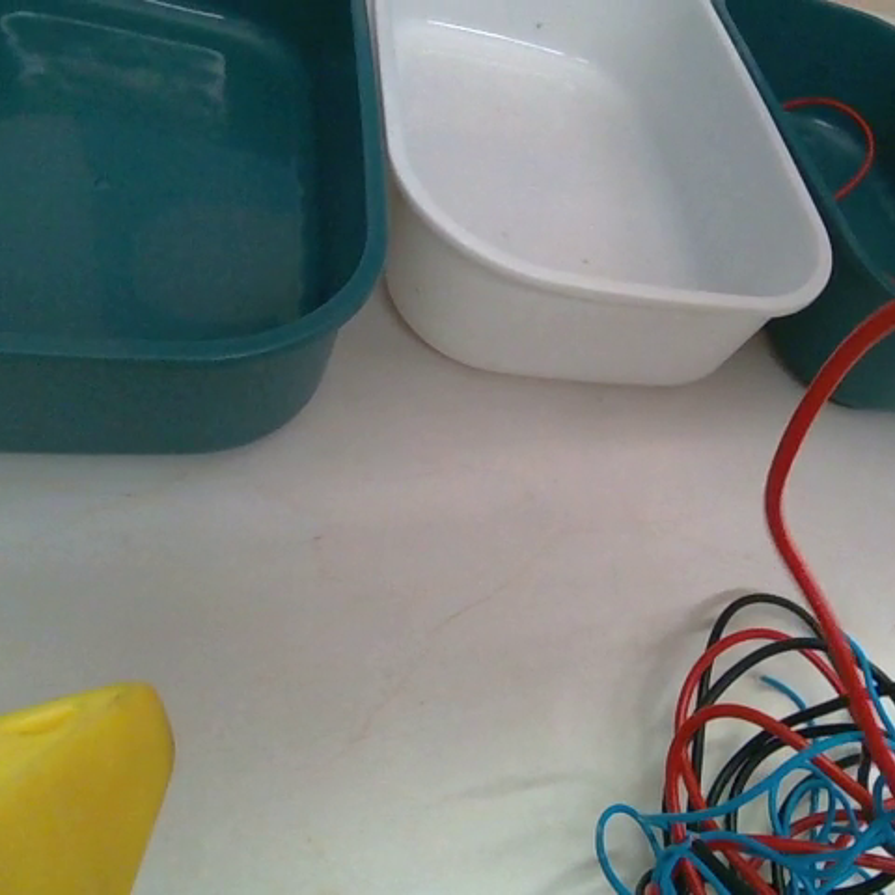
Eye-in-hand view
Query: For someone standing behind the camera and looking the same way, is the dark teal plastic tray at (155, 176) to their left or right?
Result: Left.
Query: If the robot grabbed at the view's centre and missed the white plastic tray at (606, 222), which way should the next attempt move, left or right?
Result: Right.
